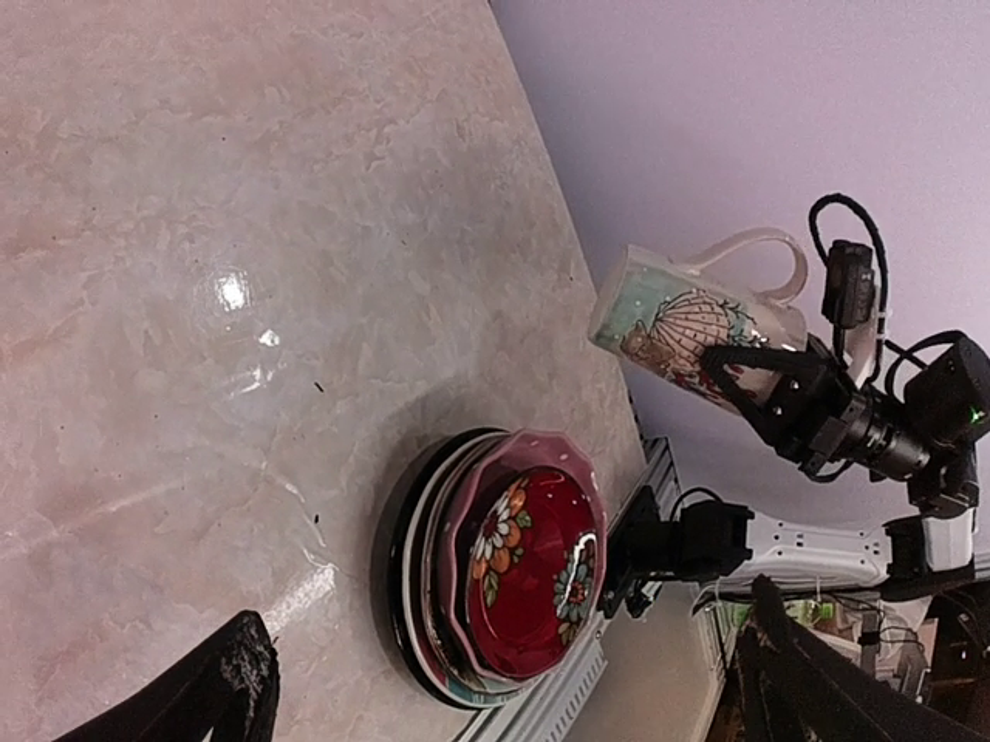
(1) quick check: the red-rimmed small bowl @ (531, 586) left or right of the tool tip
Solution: Right
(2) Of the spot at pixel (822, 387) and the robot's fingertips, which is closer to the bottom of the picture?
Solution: The robot's fingertips
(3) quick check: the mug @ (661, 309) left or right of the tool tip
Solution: Right
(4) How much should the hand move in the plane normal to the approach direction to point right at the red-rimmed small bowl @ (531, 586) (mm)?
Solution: Right by 26mm, down by 225mm
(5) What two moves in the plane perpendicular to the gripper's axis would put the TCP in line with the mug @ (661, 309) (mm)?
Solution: Right by 105mm, down by 25mm
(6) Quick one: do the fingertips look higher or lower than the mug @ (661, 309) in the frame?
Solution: Lower
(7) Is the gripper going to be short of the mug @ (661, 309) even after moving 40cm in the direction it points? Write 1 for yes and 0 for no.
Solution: 0
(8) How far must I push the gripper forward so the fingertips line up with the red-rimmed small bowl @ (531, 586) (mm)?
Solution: ~214mm
